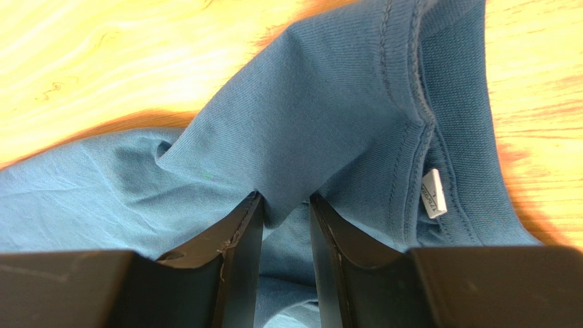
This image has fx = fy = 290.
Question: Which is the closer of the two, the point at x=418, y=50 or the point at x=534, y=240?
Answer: point at x=418, y=50

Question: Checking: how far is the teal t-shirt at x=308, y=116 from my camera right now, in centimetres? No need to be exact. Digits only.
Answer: 11

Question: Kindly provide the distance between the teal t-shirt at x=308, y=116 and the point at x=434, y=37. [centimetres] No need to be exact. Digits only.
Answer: 5

